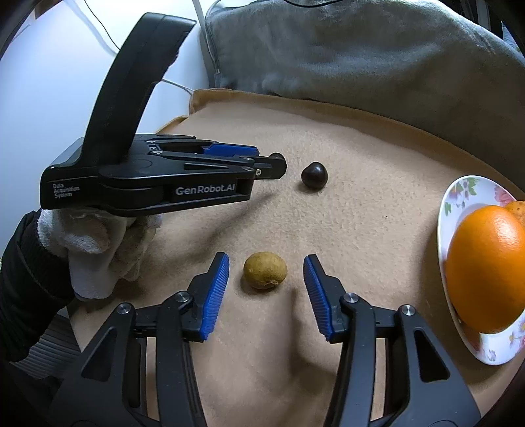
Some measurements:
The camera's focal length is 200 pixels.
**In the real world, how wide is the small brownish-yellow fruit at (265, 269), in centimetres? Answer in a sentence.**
The small brownish-yellow fruit at (265, 269) measures 3.0 centimetres across.

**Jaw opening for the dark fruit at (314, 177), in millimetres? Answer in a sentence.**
To grasp the dark fruit at (314, 177), the gripper must open about 25 millimetres.

